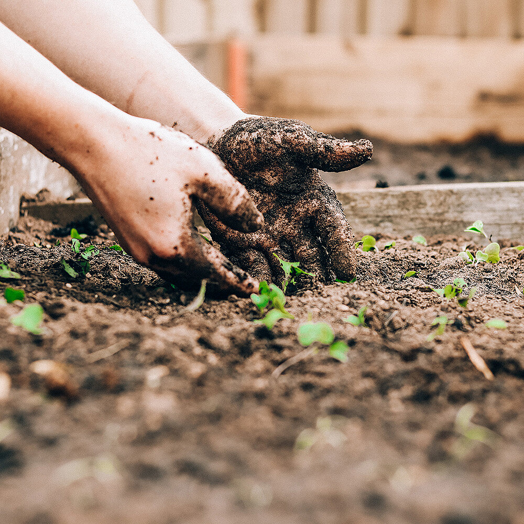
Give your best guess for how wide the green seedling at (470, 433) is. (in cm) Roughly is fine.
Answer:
Approx. 3 centimeters
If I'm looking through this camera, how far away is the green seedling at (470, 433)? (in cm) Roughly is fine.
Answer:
Approx. 46 centimeters
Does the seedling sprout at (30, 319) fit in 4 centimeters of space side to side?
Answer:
Yes
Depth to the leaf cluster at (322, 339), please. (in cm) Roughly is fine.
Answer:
Approx. 53 centimeters
